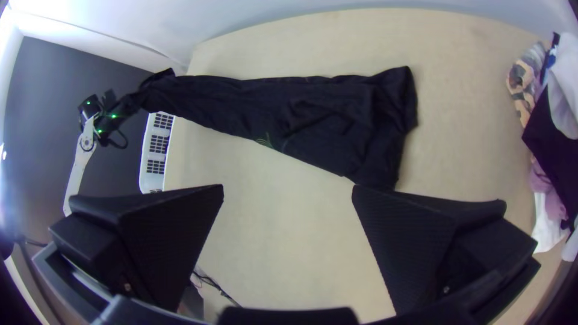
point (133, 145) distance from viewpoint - 130.1 centimetres
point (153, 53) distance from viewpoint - 90.0 centimetres
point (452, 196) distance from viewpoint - 22.1 centimetres
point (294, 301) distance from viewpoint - 33.4 centimetres
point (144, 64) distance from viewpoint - 114.3 centimetres
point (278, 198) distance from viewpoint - 39.3 centimetres
